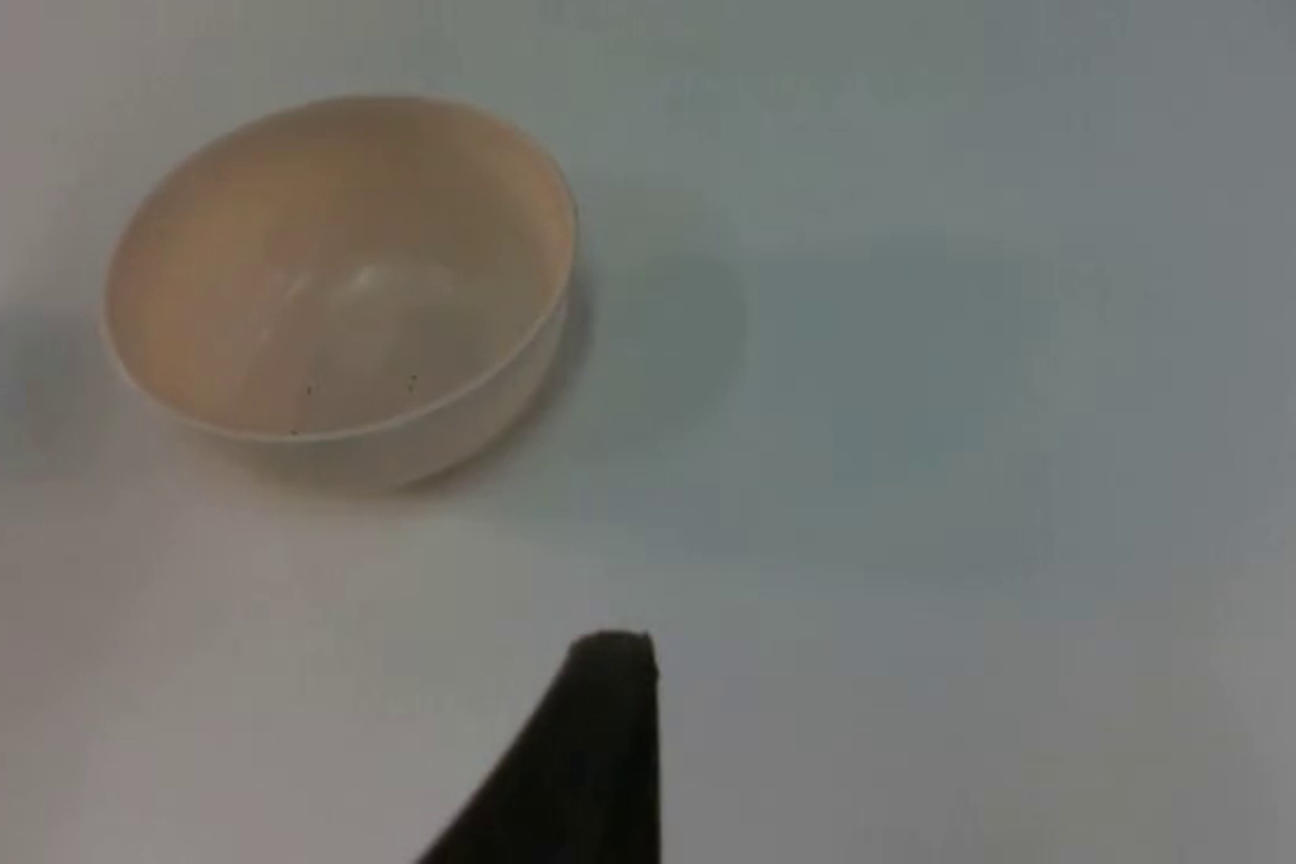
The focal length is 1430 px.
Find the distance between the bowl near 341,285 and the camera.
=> 50.5 cm.
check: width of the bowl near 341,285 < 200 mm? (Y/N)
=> Y.
